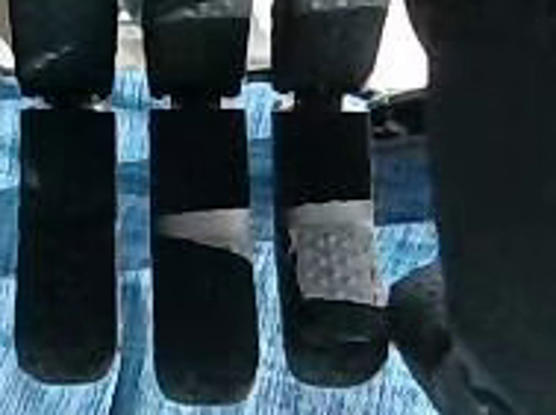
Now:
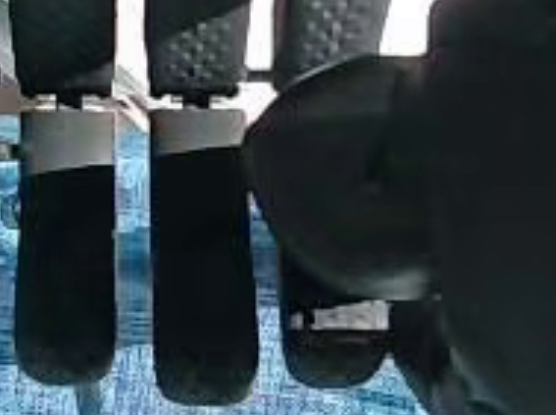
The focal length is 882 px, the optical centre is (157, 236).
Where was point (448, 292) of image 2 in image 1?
on the gripper
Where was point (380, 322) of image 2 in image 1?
on the gripper
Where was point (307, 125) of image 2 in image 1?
on the gripper
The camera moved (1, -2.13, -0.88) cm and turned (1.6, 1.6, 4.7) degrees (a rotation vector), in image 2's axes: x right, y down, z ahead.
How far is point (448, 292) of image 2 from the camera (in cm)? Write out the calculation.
Match in image 1: it moves with the camera, so can't triangulate
Depth ≈ 7.2 cm
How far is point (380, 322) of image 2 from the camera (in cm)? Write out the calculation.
Match in image 1: it moves with the camera, so can't triangulate
Depth ≈ 10.9 cm
